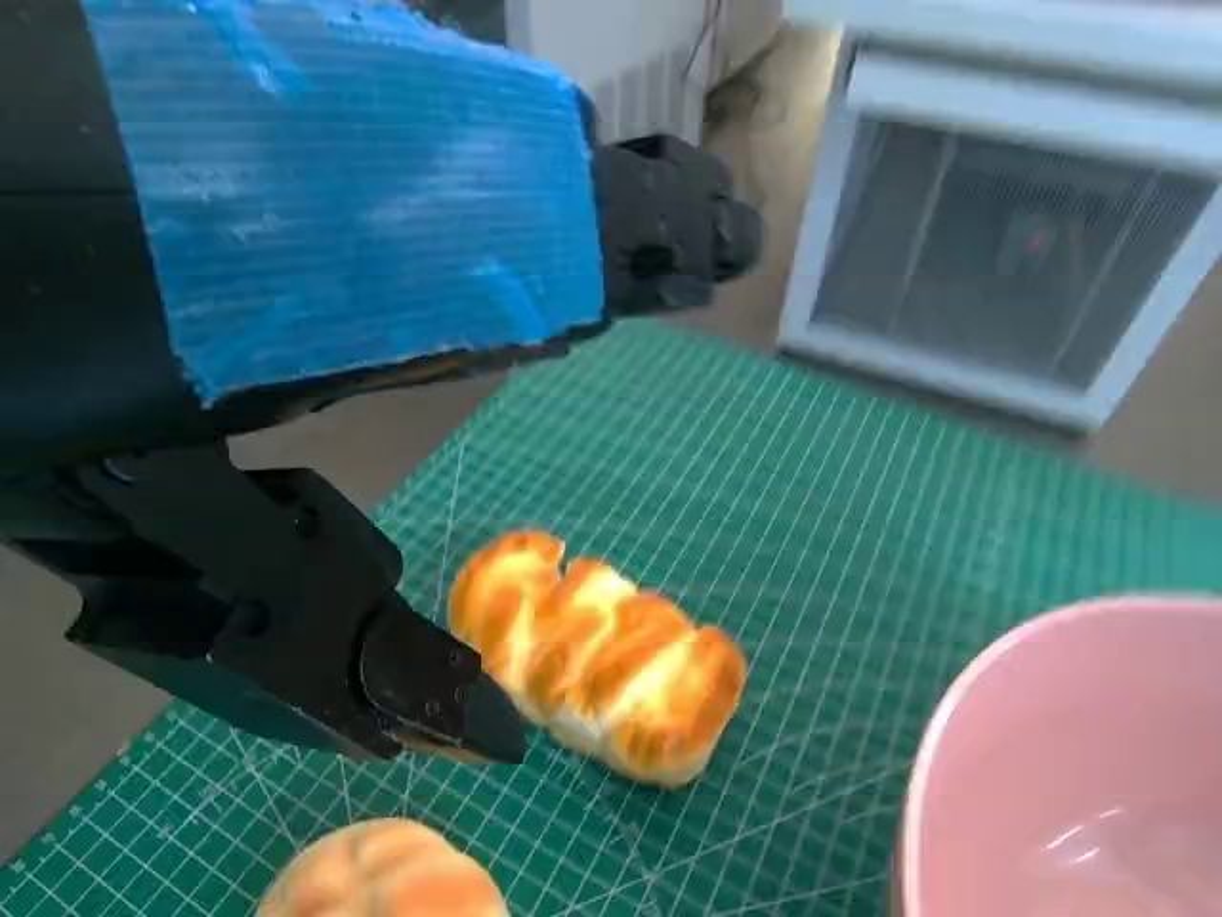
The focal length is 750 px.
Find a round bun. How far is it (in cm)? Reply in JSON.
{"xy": [379, 875], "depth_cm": 19.8}
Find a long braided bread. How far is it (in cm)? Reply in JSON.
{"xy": [596, 656], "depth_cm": 26.2}
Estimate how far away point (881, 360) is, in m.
1.53
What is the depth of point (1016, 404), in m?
1.44
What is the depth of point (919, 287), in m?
1.40
